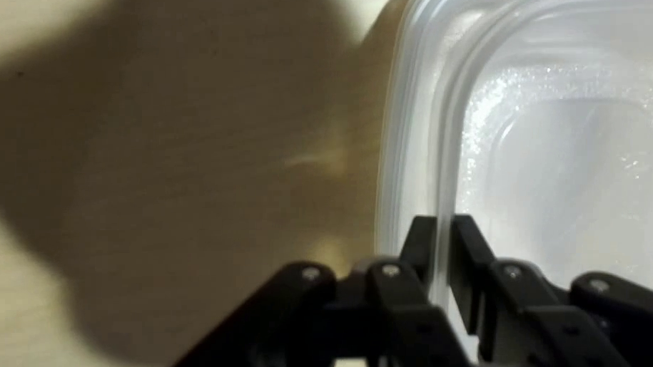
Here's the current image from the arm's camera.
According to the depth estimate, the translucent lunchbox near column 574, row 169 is 23 cm from the camera.
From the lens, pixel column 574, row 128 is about 22 cm away.
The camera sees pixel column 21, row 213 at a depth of 34 cm.
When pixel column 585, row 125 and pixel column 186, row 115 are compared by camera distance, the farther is pixel column 186, row 115.
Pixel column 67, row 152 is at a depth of 33 cm.
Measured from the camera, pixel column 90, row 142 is 33 cm away.
